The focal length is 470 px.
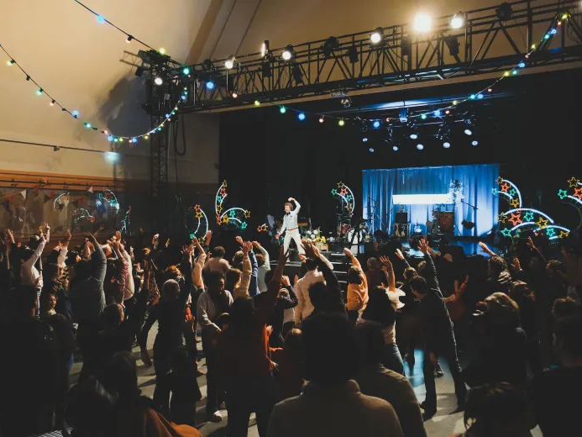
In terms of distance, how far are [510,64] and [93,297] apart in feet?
26.8

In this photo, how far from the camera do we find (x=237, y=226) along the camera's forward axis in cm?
1481

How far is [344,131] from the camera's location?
637 inches

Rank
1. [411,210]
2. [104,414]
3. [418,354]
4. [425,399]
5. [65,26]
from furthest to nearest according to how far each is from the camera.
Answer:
[411,210] → [65,26] → [418,354] → [425,399] → [104,414]

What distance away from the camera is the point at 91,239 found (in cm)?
498

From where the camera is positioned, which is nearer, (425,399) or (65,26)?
(425,399)

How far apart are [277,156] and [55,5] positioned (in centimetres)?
783

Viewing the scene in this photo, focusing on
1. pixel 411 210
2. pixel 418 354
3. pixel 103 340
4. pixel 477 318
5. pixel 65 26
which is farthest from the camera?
pixel 411 210

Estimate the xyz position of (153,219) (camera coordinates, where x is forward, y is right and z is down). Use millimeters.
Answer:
(13714, -3997, 36)

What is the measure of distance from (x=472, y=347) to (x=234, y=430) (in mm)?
4729

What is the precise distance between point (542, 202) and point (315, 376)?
546 inches

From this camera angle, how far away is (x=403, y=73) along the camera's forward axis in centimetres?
961

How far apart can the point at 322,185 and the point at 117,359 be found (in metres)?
15.0

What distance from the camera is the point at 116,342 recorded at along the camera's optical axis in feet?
8.77

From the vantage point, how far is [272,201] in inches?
624

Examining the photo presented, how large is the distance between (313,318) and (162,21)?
1280cm

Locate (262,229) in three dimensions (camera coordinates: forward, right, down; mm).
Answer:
(14972, -903, 357)

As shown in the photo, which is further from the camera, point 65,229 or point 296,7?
point 296,7

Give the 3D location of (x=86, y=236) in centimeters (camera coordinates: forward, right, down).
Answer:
(500, -216, 19)

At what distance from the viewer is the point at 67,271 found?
7.10m

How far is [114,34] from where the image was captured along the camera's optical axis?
11.8 meters

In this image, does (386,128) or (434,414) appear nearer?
(434,414)

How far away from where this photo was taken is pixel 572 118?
12.7 m
